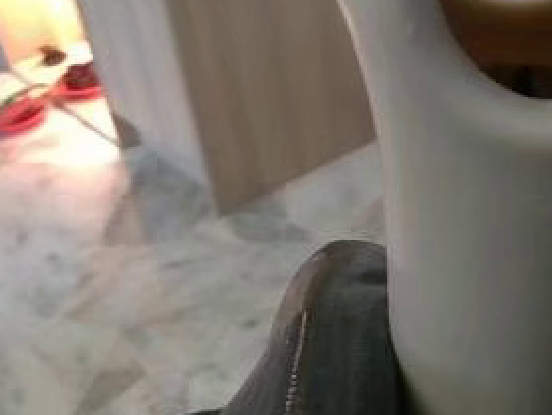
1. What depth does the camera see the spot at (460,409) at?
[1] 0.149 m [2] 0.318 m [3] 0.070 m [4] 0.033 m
3
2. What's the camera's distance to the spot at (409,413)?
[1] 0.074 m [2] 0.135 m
1
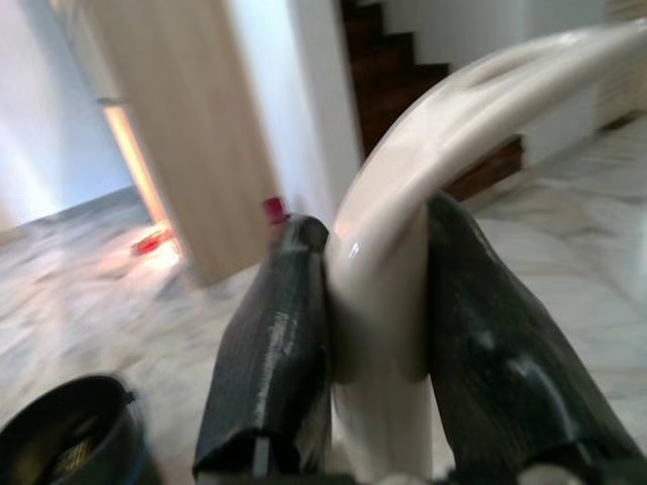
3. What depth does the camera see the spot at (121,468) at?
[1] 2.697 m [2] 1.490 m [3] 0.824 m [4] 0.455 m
3
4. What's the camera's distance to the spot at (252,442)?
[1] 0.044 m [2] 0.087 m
2
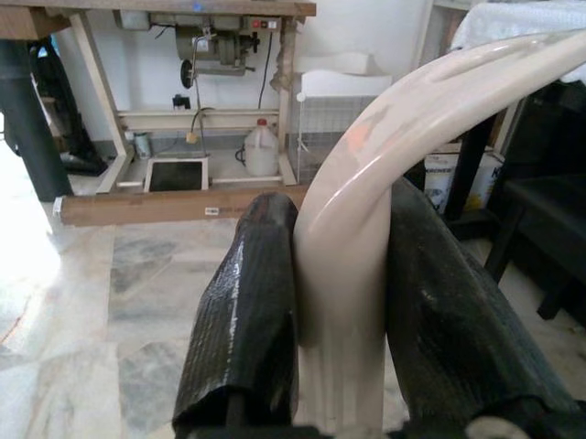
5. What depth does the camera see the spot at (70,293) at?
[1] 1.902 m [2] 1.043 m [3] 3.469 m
2
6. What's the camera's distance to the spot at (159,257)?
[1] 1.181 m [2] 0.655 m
1
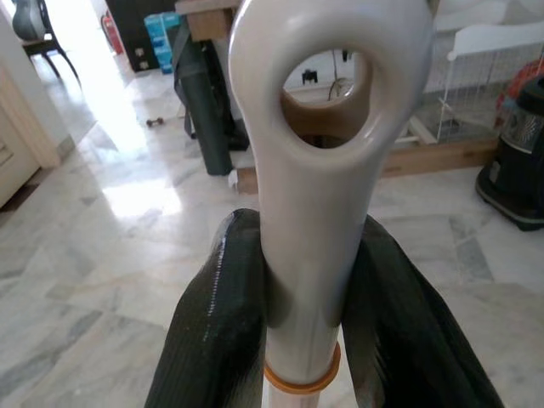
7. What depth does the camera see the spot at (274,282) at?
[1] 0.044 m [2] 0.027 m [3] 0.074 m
3
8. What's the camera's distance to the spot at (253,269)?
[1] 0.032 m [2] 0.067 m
2
